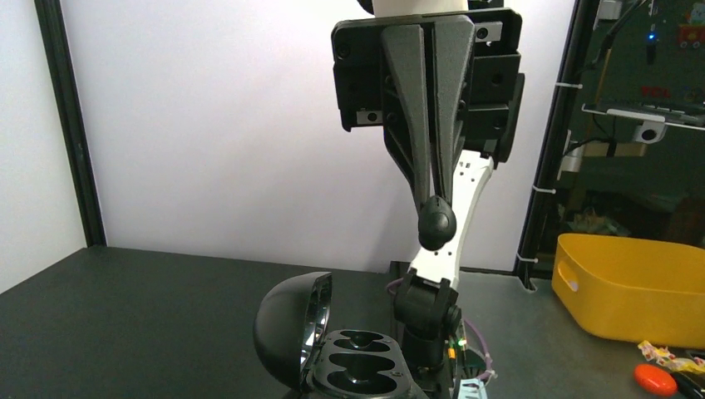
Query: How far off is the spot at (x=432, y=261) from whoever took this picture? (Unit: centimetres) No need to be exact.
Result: 49
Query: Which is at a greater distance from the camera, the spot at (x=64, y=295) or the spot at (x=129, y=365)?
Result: spot at (x=64, y=295)
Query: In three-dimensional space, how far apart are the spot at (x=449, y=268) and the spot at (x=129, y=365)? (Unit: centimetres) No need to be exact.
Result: 47
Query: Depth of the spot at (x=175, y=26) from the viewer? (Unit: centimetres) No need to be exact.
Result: 72
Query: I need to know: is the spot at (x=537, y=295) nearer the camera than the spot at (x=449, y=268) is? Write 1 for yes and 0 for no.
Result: 0
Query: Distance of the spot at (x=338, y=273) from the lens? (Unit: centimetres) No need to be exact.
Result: 79
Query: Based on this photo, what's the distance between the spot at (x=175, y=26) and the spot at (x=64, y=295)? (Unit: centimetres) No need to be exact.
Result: 56
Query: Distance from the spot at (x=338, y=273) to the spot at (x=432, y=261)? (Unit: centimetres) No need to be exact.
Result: 34
